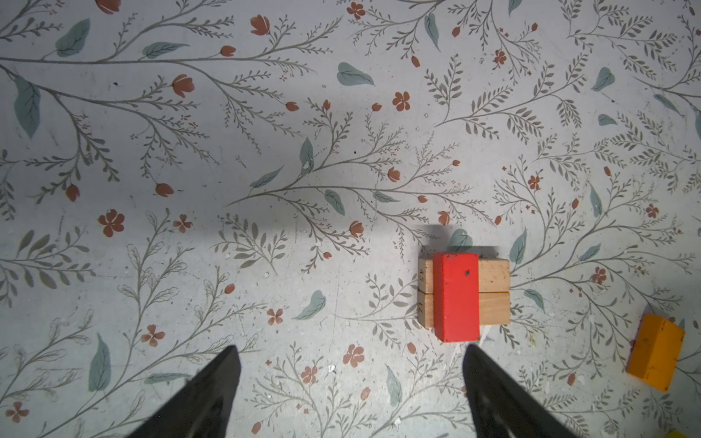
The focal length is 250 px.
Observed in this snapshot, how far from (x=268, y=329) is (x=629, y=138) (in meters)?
0.383

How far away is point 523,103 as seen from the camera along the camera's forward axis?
232mm

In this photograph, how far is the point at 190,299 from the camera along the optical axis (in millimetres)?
178

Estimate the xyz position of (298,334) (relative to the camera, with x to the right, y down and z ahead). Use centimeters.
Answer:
(-4.0, 8.3, 18.9)

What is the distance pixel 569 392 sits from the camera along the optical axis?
0.224m

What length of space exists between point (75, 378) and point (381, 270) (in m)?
0.222

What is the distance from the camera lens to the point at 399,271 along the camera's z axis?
8.04 inches

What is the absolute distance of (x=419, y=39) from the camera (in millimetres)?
218

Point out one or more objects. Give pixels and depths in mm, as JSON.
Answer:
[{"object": "red brick", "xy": [456, 298], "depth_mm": 180}]

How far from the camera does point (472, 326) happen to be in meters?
0.181

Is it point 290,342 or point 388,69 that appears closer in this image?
point 290,342

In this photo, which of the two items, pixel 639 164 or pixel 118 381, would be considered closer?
pixel 118 381

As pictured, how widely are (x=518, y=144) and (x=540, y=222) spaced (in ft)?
0.232

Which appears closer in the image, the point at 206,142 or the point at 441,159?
the point at 206,142

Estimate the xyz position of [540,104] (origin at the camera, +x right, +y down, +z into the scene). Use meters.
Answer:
(0.180, -0.102, 0.235)

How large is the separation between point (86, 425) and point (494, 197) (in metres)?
0.344

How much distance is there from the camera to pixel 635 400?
0.235 meters

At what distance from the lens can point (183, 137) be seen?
18.3 cm
